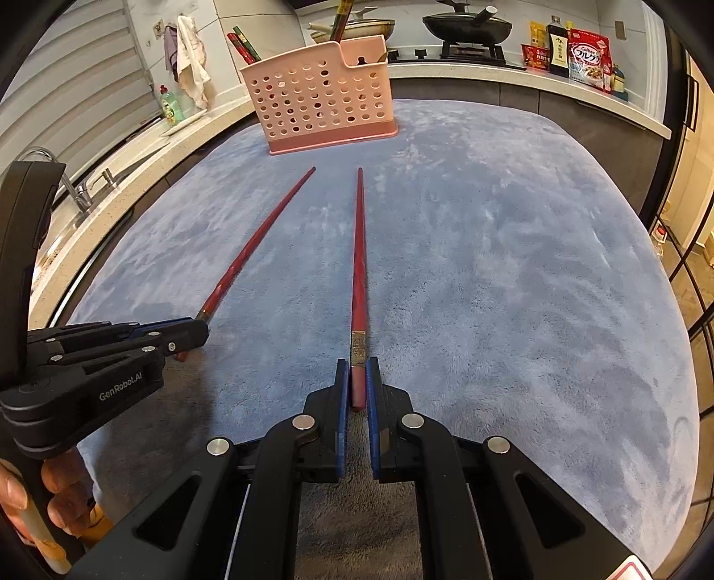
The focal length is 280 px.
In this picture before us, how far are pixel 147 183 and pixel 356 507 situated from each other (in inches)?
23.61

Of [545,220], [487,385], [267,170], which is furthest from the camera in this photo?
[267,170]

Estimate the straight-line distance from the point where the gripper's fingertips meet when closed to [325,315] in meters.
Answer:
0.05

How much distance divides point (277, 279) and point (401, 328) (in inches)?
3.75

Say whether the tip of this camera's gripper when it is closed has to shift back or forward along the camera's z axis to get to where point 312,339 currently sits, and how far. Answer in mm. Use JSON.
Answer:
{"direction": "forward", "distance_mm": 26}

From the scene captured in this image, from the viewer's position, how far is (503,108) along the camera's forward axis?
378mm

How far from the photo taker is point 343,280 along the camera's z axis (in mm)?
179

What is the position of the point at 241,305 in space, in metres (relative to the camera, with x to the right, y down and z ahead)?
(-0.081, 0.004, 0.180)

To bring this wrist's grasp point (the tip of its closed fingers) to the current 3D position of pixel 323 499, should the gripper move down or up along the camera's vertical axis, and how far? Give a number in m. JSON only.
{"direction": "down", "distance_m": 0.055}

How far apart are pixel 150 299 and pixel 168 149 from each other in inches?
17.33

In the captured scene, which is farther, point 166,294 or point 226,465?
point 166,294

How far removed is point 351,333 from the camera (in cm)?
14.7

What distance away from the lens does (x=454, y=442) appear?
6.5 centimetres

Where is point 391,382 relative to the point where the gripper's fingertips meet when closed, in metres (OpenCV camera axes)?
(0.015, 0.004, 0.004)

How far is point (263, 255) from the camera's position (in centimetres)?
20.8

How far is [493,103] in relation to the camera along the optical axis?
1.862 feet

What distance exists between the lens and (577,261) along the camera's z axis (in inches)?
5.98

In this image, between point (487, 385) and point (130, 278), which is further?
point (130, 278)

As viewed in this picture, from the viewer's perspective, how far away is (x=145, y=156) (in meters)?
0.55

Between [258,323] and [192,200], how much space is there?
0.888 feet

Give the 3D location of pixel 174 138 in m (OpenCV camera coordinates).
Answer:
(-0.513, -0.448, 0.542)

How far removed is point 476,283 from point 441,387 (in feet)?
0.23

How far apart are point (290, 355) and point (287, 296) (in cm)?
4.3

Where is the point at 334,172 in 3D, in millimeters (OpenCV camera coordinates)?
(-25, -135, 272)

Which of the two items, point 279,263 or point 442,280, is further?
point 279,263

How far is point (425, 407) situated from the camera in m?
0.12

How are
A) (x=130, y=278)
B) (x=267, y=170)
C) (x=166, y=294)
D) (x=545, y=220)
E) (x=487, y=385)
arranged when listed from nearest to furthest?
(x=487, y=385)
(x=545, y=220)
(x=166, y=294)
(x=130, y=278)
(x=267, y=170)
